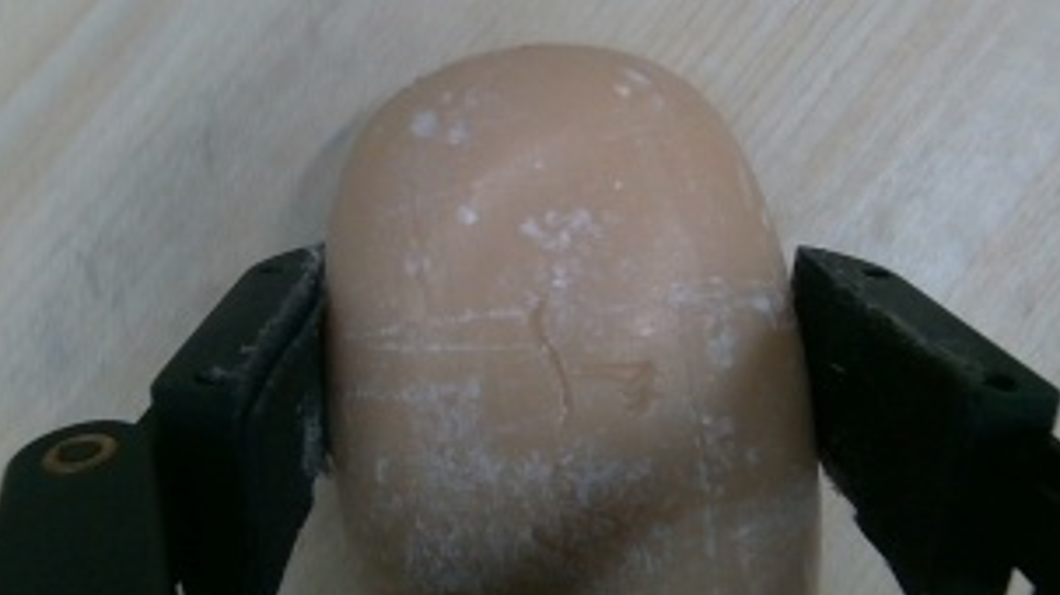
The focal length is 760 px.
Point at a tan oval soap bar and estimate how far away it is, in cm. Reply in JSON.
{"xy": [575, 453], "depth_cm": 7.5}
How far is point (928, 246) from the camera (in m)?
0.112
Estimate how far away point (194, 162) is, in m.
0.109
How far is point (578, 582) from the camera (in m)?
0.074
